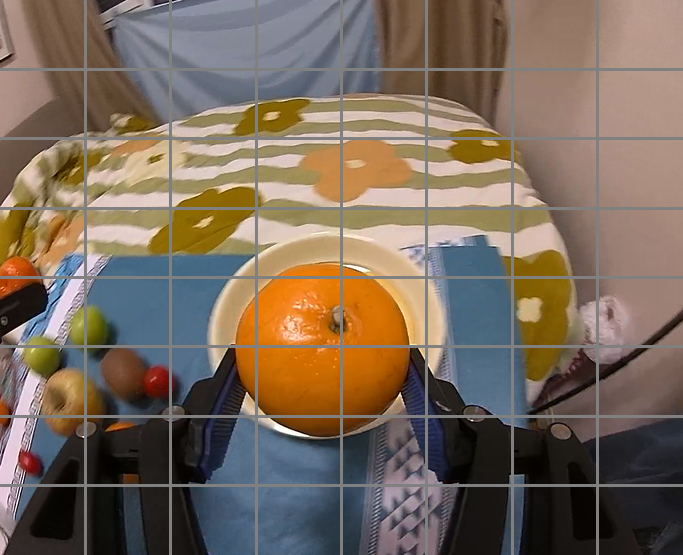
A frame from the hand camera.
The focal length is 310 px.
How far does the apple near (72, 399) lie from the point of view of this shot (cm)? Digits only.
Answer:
18.5
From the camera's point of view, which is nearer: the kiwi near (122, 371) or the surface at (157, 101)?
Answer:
kiwi near (122, 371)
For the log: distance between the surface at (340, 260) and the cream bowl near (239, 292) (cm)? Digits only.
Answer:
10.8
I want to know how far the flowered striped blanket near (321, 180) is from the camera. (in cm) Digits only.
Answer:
74.3
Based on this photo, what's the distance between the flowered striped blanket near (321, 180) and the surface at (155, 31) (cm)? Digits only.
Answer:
128.5
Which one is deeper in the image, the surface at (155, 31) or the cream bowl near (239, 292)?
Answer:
surface at (155, 31)
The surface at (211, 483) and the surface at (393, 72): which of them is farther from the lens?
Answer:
surface at (393, 72)
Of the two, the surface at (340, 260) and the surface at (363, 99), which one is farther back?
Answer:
surface at (363, 99)
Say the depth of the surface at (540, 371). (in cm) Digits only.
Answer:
46.2
